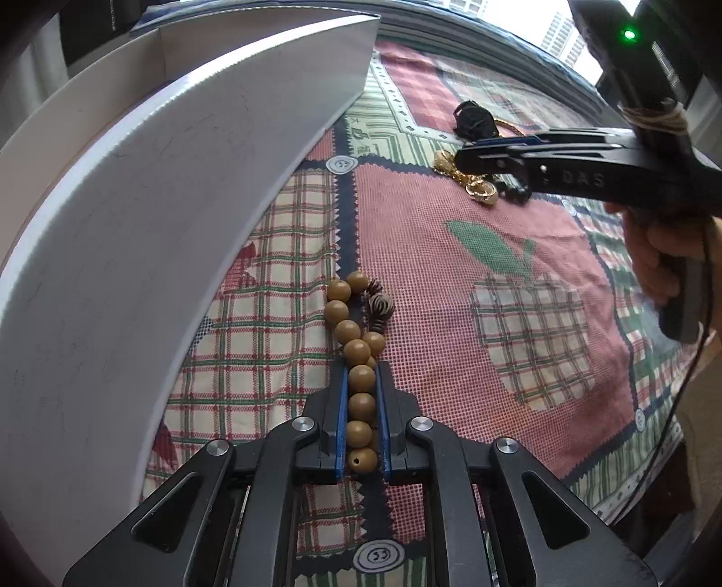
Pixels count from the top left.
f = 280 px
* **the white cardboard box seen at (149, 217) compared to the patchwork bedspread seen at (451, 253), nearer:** the white cardboard box
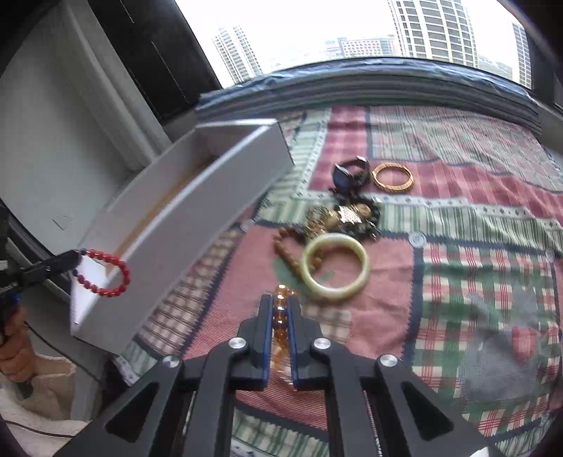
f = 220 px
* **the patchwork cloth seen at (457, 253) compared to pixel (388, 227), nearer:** the patchwork cloth seen at (457, 253)
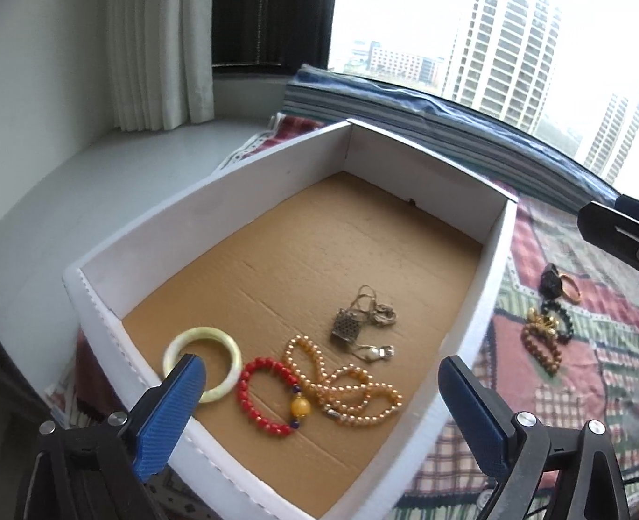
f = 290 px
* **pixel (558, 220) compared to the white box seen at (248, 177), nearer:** the white box seen at (248, 177)
